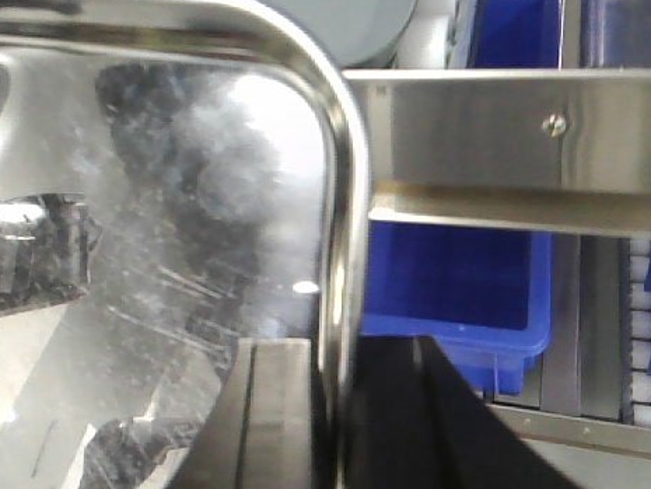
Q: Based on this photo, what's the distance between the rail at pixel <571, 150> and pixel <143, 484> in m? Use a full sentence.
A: The direct distance between the rail at pixel <571, 150> and pixel <143, 484> works out to 0.200 meters.
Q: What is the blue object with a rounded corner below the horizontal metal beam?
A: It appears to be a blue plastic bin or tray.
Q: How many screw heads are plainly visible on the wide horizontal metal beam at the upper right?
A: One screw head.
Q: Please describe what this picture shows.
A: The picture shows a close view of a shiny metal container with a rounded rim beside a metal frame holding blue plastic bins, with blurred gripper fingers at the bottom edge.
